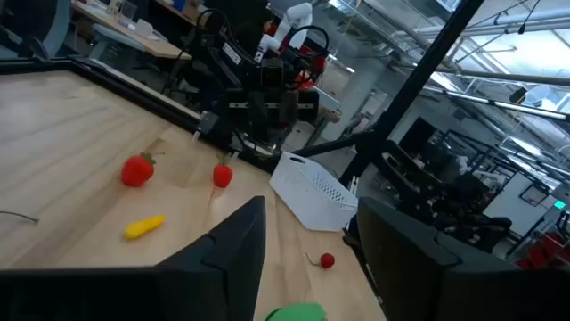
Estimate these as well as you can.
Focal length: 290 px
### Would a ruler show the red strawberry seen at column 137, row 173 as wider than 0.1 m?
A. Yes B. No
B

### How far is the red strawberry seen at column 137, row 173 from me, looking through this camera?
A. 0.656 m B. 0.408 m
B

